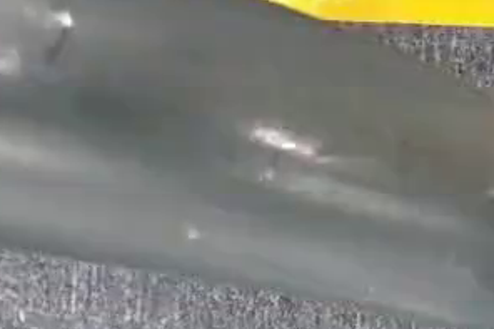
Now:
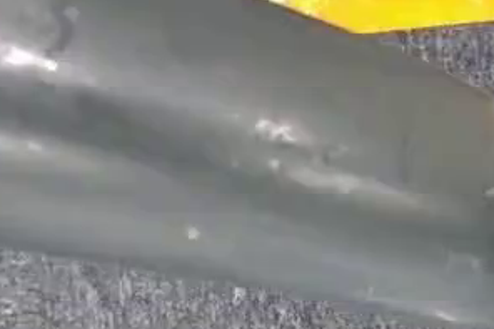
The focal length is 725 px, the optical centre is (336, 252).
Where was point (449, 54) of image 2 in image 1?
[462, 55]
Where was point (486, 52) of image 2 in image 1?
out of view
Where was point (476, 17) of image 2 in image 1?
out of view
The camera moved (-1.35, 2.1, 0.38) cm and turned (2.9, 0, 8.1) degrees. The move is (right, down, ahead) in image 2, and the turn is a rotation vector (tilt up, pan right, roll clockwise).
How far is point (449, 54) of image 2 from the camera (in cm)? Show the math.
Same point in image 1: (462, 55)
Lens distortion: small
Without the rotation = (462, 55) rotated by (-2.9, 0, -8.1) degrees = (434, 78)
Shift in y = 78 − 54 = 24 px
Pixels from centre = 78 − 252 = -174 px
Depth = (focal length × move down − pixels from centre × move ahead) ÷ shift = (725 × 2.1 − (-174) × 0.38) ÷ 24 = (1522.5 − (-66.12)) ÷ 24 = 1588.62 ÷ 24 = 66.2 cm
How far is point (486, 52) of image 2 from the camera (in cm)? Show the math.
Same point in image 1: out of view, so can't triangulate
Depth by eye ≈ 64.7 cm
